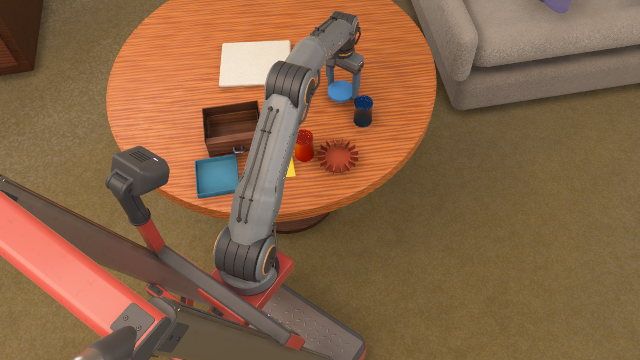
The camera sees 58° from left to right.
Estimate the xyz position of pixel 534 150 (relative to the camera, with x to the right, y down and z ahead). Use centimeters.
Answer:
(102.8, -14.1, 277.6)

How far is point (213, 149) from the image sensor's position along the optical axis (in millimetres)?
1814

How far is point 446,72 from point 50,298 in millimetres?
2097

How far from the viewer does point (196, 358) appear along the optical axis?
3.006 ft

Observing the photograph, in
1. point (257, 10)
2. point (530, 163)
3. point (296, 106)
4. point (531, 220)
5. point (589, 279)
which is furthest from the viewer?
point (530, 163)

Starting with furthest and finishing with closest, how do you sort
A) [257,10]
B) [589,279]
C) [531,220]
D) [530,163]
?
[530,163] > [531,220] > [589,279] > [257,10]

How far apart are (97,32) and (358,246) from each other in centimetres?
199.6

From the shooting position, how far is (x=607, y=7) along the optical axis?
8.746ft

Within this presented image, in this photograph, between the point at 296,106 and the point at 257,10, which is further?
the point at 257,10

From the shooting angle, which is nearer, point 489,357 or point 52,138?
point 489,357

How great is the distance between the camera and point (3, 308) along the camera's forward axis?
95.11 inches

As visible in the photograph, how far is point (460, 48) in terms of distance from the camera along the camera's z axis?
253.5 cm

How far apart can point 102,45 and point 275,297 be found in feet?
6.27

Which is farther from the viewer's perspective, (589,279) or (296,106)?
(589,279)

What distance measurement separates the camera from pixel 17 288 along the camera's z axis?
2.46m

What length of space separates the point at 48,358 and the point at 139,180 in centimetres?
148.5

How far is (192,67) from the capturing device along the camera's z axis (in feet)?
6.79

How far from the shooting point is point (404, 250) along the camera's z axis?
8.228 ft

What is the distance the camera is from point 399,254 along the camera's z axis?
249.8 cm

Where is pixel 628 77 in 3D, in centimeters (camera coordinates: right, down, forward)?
(154.0, -51.2, 289.1)

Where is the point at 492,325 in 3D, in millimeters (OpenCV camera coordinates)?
(690, 582, 2316)

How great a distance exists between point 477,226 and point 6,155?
7.489 ft

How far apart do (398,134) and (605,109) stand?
157.0cm
